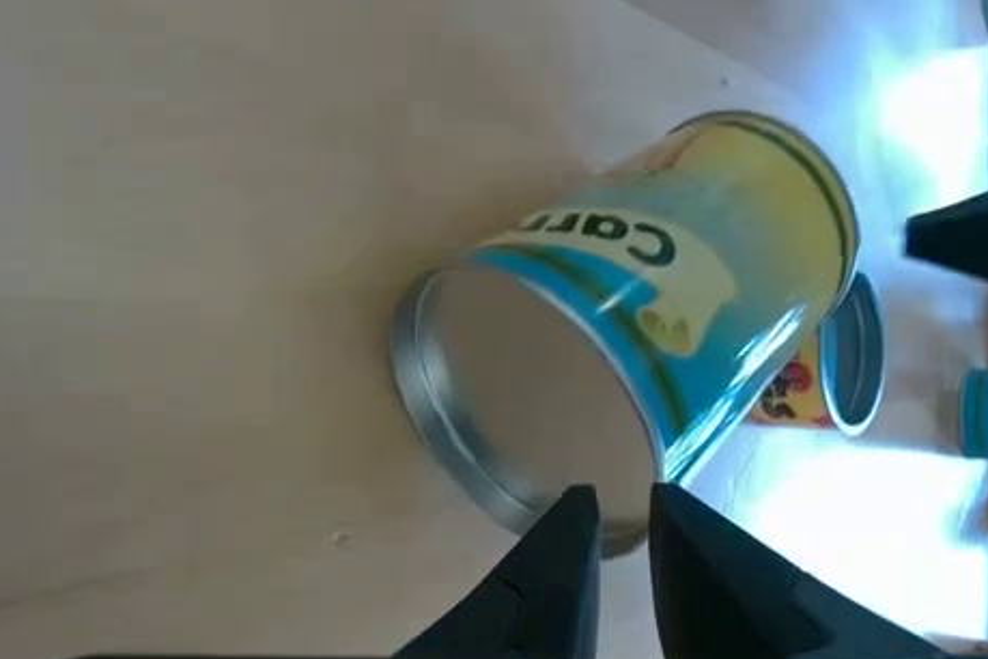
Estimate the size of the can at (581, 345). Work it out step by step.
True span ≈ 11.3 cm
Opposite edges: (465, 489), (768, 116)
Apparent span = sqrt((768 - 465)^2 + (489 - 116)^2) = 481 px
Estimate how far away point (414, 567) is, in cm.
16.4
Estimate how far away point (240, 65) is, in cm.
13.1
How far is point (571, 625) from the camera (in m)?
0.063
